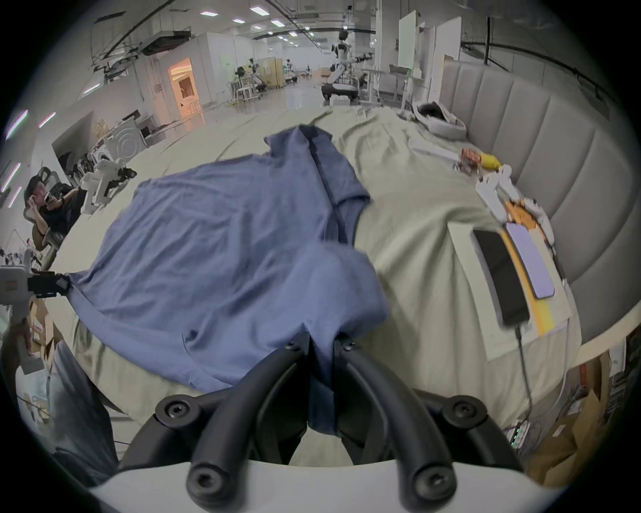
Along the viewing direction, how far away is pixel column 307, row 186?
12.3 inches from the camera.

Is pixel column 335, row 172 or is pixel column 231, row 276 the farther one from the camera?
Farther: pixel column 335, row 172

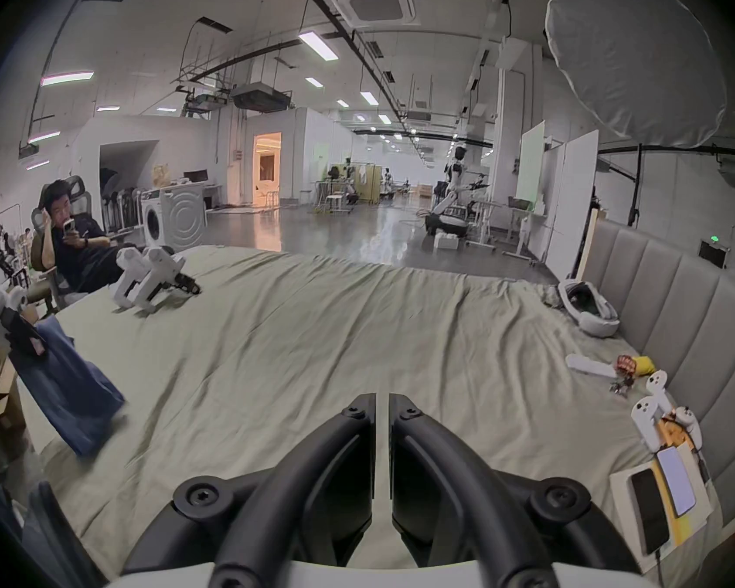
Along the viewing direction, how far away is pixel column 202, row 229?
93.7 inches from the camera.

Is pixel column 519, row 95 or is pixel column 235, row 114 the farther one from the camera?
Farther: pixel column 235, row 114

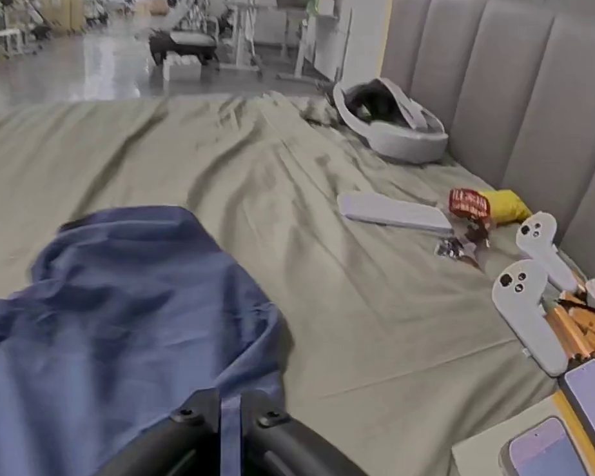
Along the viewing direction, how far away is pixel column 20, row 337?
8.6 inches from the camera.

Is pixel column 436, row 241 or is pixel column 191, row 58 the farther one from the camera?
Farther: pixel column 191, row 58

